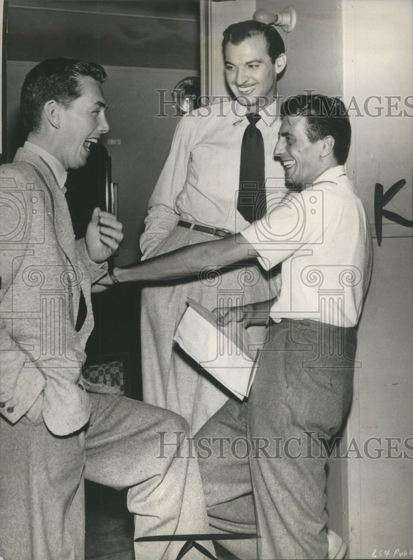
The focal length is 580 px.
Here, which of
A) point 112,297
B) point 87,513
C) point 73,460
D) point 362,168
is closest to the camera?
point 73,460

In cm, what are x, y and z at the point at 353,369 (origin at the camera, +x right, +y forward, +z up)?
(46, 182, -28)

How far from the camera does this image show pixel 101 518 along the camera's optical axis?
2.39 m

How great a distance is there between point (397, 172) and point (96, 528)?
5.78ft

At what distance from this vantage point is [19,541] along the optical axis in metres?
1.58

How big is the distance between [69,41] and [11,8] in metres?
0.33

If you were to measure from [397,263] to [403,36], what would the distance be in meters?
0.78

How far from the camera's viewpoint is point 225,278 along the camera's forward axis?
202 centimetres

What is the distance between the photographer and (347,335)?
5.87 feet

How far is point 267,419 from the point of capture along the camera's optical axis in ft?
5.78

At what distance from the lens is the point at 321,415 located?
5.68 feet

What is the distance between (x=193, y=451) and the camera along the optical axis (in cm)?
178

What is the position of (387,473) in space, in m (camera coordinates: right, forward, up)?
(0.65, 2.07, -0.70)

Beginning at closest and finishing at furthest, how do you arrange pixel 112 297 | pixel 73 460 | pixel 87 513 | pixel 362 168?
pixel 73 460, pixel 362 168, pixel 87 513, pixel 112 297

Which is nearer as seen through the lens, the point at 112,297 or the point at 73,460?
the point at 73,460

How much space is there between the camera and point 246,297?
202 cm

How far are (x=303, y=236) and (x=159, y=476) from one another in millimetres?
832

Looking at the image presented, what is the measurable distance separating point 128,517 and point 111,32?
228 cm

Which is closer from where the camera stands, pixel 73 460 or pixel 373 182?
pixel 73 460

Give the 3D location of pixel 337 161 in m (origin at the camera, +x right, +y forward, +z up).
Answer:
(0.42, 1.84, 0.38)

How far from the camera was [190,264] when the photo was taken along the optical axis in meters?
1.82

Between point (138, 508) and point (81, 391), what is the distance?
41 centimetres
